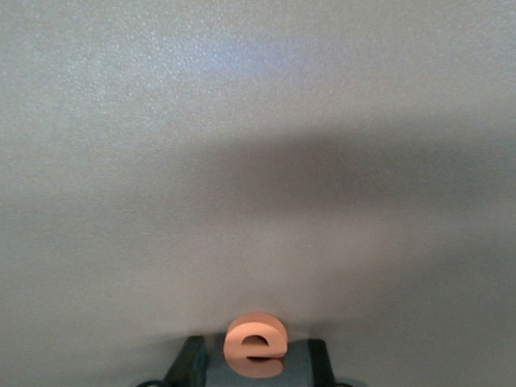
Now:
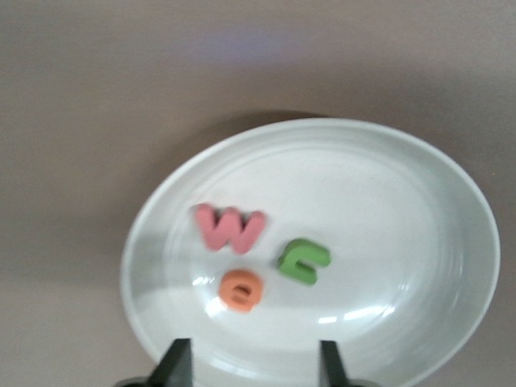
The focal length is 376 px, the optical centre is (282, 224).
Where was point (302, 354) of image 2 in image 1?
out of view
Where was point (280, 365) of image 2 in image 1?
out of view
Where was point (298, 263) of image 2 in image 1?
out of view
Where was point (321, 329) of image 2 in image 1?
out of view
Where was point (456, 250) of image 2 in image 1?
out of view
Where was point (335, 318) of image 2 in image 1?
out of view
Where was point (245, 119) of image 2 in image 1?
out of view
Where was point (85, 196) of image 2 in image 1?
out of view
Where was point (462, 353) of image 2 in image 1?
out of view
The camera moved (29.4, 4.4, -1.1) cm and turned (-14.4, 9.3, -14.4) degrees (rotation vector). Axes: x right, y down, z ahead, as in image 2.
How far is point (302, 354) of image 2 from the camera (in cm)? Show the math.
Match in image 1: out of view, so can't triangulate
Estimated depth ≈ 25.4 cm
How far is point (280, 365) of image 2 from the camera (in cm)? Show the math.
Match in image 1: out of view, so can't triangulate
Estimated depth ≈ 25.5 cm
